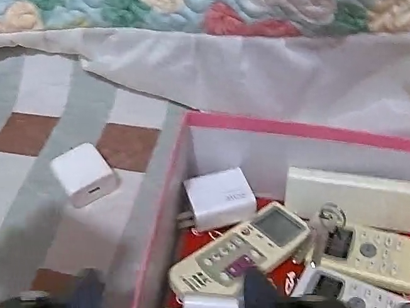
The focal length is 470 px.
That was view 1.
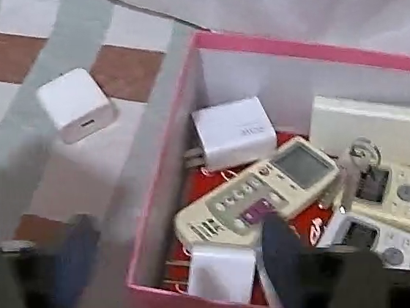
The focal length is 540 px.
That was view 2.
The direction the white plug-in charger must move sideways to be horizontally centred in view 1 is right.
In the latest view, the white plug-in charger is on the left.
